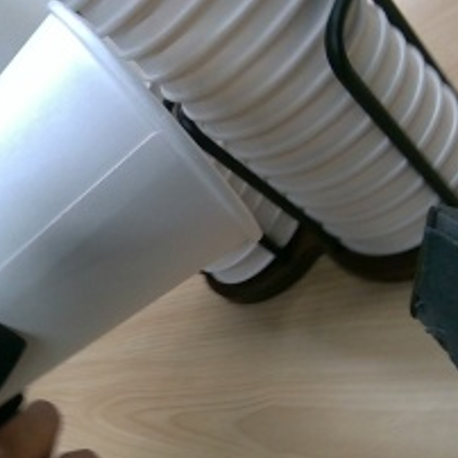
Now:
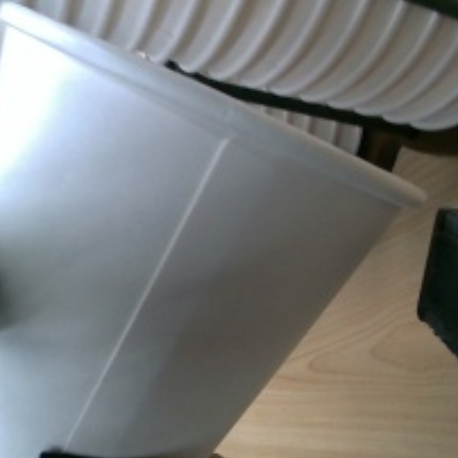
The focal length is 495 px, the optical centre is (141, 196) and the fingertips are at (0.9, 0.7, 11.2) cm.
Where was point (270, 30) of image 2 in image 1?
[282, 117]
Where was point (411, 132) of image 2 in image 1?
[337, 246]
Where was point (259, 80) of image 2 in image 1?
[246, 153]
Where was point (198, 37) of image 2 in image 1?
[223, 94]
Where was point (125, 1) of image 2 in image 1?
[179, 37]
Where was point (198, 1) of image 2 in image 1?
[242, 66]
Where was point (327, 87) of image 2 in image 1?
[297, 183]
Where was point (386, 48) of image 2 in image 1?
[358, 172]
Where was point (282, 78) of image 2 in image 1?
[266, 159]
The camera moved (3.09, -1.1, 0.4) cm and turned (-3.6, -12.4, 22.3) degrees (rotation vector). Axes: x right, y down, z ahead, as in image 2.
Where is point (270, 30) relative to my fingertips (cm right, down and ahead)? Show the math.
Match in image 1: (282, 117)
Lens distortion: small
With the camera's turn undone = (282, 117) rotated by (3.6, 12.4, -22.3) degrees = (355, 3)
Parallax in x = 355 - 270 = 85 px
Pixels from centre = 355 - 141 = 214 px
Depth = (focal length * move right - pixels from centre * move ahead) / parallax = (495 * 3.09 - 214 * 0.4) / 85 = (1529.55 - 85.6) / 85 = 1443.95 / 85 = 17.0 cm
Right of the camera = (x - centre x) * depth / focal length = (270 - 141) * 17.0 / 495 = 4.4 cm
Down from the camera = (y - centre y) * depth / focal length = (30 - 196) * 17.0 / 495 = -5.7 cm
From the fingertips = (right, down, depth) - fingertips = (4.4, -5.7, 17.0) - (0.9, 0.7, 11.2) = (3.5, -6.4, 5.8) cm
Would closing now pinch that exact spot? no
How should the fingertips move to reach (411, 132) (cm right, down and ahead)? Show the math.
Match in image 1: (337, 246)
Lens distortion: small
With the camera's turn undone = (337, 246) rotated by (3.6, 12.4, -22.3) degrees = (471, 110)
Parallax in x = 471 - 411 = 60 px
Pixels from centre = 471 - 141 = 330 px
Depth = (focal length * move right - pixels from centre * move ahead) / parallax = (495 * 3.09 - 330 * 0.4) / 60 = (1529.55 - 132) / 60 = 1397.55 / 60 = 23.3 cm
Right of the camera = (x - centre x) * depth / focal length = (411 - 141) * 23.3 / 495 = 12.7 cm
Down from the camera = (y - centre y) * depth / focal length = (132 - 196) * 23.3 / 495 = -3.0 cm
From the fingertips = (right, down, depth) - fingertips = (12.7, -3.0, 23.3) - (0.9, 0.7, 11.2) = (11.8, -3.7, 12.1) cm
Would closing now pinch that exact spot? no
